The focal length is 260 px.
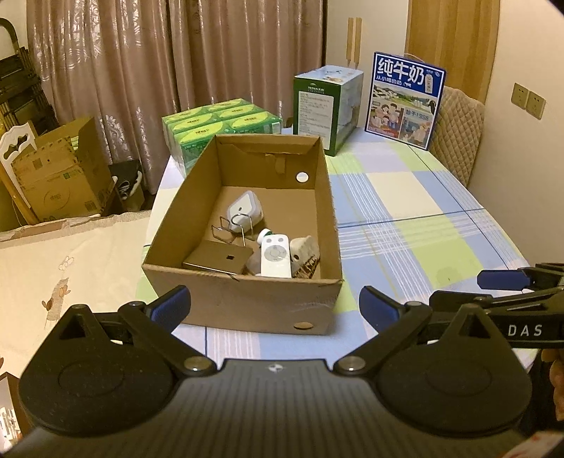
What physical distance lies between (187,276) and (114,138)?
1670 mm

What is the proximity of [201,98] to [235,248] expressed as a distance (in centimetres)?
131.1

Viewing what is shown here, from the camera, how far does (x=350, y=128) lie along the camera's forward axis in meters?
0.762

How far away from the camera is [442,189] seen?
0.587 meters

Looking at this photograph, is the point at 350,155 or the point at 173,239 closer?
the point at 173,239

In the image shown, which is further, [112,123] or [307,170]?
[112,123]

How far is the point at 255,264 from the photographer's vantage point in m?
0.390

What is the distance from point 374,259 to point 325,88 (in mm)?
416

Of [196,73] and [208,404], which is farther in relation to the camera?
[196,73]

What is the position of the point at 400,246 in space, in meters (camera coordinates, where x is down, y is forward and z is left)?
(0.041, 0.451, -0.231)

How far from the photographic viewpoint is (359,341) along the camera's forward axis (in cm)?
32.4

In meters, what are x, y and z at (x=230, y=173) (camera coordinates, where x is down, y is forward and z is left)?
(-0.109, 0.554, 0.099)

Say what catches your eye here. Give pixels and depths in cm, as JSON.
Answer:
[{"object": "green-and-white carton", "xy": [324, 106], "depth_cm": 59.8}, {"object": "blue milk carton", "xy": [405, 102], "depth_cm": 67.7}, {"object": "flat brown card", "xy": [219, 261], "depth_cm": 39.1}, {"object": "open cardboard box", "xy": [247, 303], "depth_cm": 27.9}, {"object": "checked tablecloth", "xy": [405, 218], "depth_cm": 50.5}, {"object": "beige block", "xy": [306, 248], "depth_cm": 38.9}]

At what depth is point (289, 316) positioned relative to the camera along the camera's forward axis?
11.59 inches

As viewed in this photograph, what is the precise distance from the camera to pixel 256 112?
26.44 inches

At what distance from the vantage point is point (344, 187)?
0.582 m

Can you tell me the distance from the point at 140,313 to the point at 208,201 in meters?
0.415

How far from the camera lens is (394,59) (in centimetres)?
60.8
